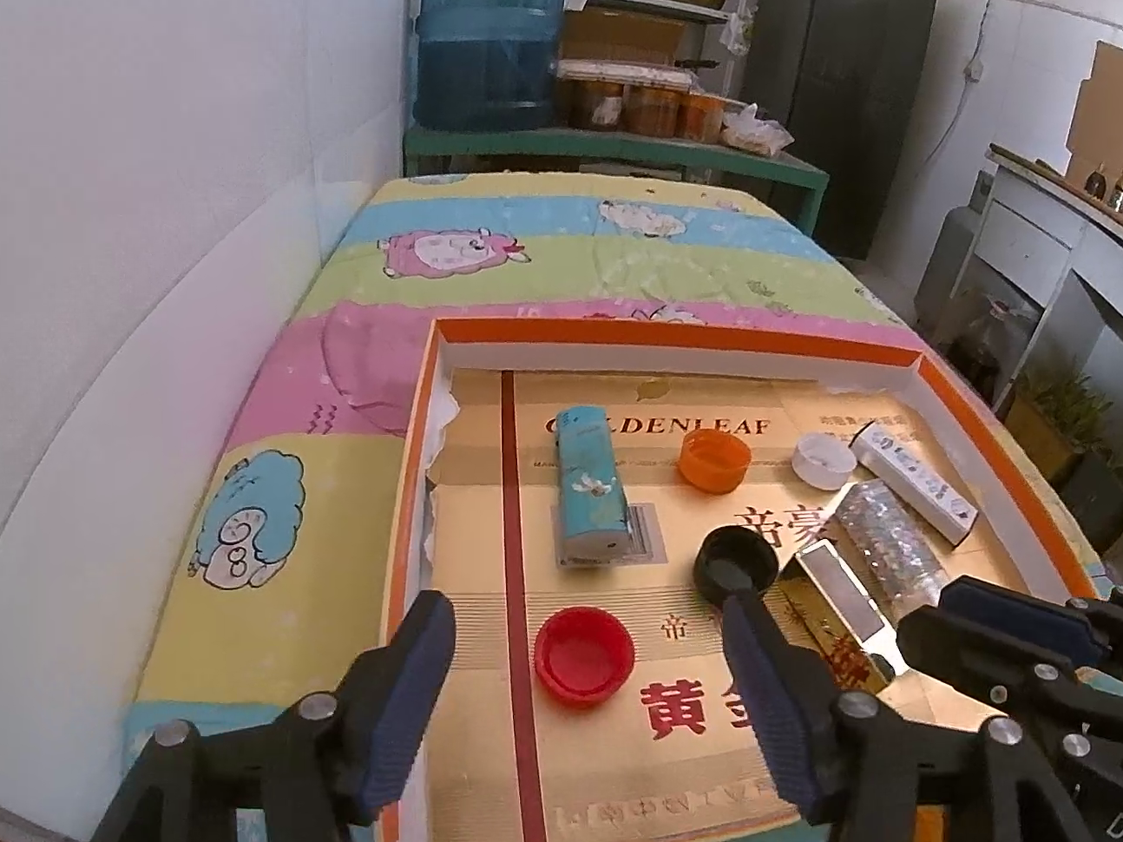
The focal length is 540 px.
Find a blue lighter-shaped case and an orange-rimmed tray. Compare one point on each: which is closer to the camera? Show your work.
Blue lighter-shaped case: at (590, 486), depth ≈ 19.5 cm
Orange-rimmed tray: at (518, 777), depth ≈ 13.4 cm
Depths: 13.4 < 19.5
Answer: orange-rimmed tray
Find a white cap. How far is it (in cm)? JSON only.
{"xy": [822, 459], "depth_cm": 23.0}
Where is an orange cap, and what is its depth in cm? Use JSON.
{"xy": [716, 459], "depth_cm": 22.8}
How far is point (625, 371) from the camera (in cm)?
28.3
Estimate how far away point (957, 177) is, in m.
1.523
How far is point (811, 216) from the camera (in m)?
0.958
